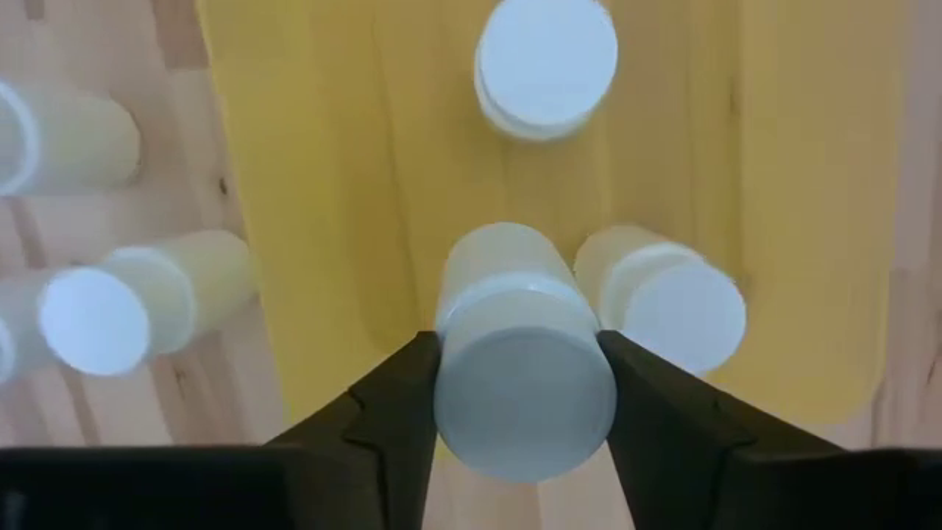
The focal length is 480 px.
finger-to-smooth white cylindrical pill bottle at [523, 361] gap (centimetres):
2.1
